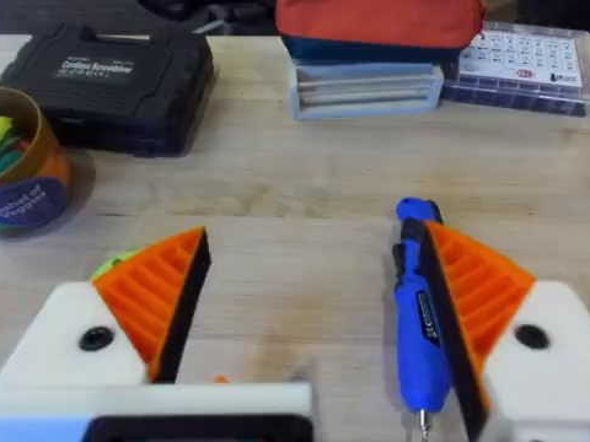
- Are the camera and the blue screwdriver at (419,321) separated by more than 8.3in? Reply YES or NO.
- YES.
- Which of the point at (223,147) or the point at (353,307) is the shorter distance from the camera?
- The point at (353,307).
- Between the point at (509,54) and the blue screwdriver at (419,321), how far is it? A rough figure will do.
- 15in.
- How far is it from the point at (180,161) over to the point at (223,147)? A rough figure will do.
- 2in.
- Between the point at (178,219) and the point at (10,178), what's the distance? A rough figure will do.
- 6in.
